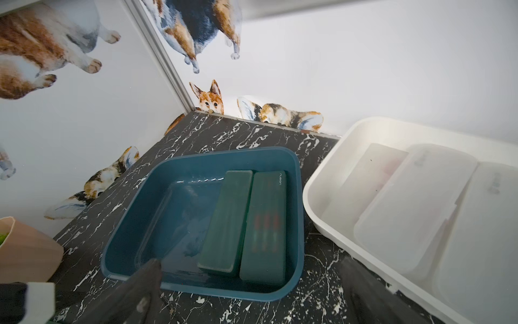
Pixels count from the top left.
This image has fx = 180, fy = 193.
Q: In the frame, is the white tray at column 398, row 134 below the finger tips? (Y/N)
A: N
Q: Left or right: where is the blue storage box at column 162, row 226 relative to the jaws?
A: Left
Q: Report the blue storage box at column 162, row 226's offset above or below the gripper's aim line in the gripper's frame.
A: Down by 0.214 m
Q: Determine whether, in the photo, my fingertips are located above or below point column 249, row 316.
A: Above
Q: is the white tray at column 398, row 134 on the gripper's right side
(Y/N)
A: Y
